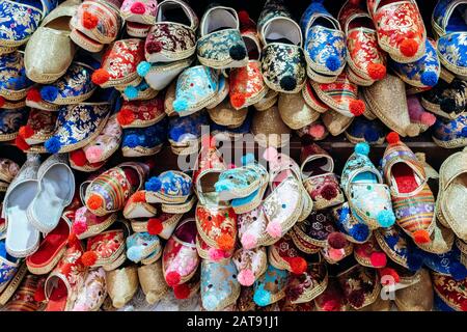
Tell me how wide the colorful slipper at pixel (221, 39) is. (in meters)
Answer: 0.1 meters
More than 0.04 meters wide: is that true of the embroidered slipper at pixel (409, 190)? True or false?
Answer: True
what's the real distance the blue floral slipper at pixel (366, 190) to the colorful slipper at pixel (221, 39)
(in meters)
Answer: 0.4 meters
Estimate the distance from the camera to the embroidered slipper at pixel (409, 190). (in meters)
Answer: 1.3 meters
